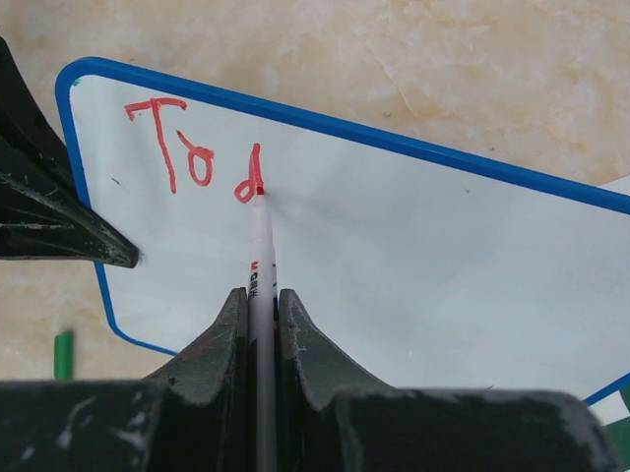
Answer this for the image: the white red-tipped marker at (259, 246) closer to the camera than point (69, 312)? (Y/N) Y
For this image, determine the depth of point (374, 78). ~0.345 meters
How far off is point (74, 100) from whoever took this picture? ~0.165 meters
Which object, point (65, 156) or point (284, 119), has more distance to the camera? point (65, 156)
